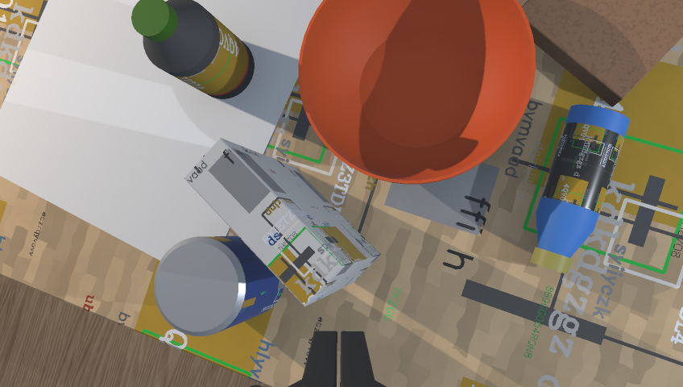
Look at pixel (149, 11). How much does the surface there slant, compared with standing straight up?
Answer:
Roughly 90 deg.
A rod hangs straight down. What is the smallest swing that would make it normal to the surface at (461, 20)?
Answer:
Roughly 48 deg.
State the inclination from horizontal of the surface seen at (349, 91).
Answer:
Roughly 41 deg.
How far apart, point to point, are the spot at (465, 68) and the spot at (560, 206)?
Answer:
Roughly 15 cm.
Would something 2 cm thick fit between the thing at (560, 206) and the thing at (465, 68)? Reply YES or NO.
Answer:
YES.
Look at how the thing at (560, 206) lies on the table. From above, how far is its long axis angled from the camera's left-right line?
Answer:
Roughly 71 deg.
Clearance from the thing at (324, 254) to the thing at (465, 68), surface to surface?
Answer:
Roughly 4 cm.
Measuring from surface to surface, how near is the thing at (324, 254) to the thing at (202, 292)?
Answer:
Roughly 3 cm.
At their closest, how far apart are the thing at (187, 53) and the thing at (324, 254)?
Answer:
Roughly 9 cm.
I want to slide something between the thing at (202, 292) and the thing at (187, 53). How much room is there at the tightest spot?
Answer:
Roughly 13 cm.
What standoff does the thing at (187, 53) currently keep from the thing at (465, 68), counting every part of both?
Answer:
Roughly 7 cm.
